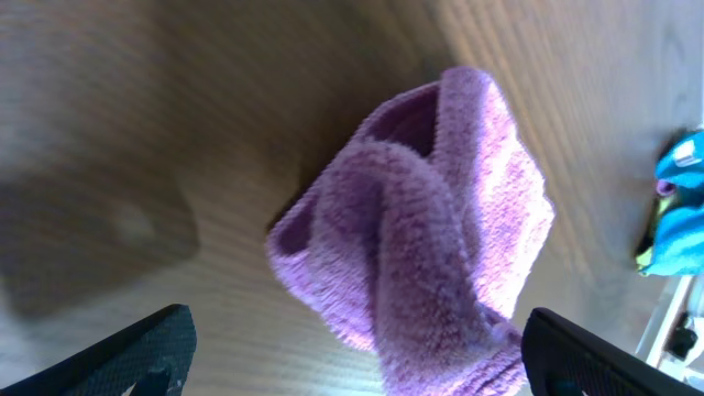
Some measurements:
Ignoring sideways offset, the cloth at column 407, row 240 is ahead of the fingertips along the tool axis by 1.1 cm.
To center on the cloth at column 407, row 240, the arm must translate right.
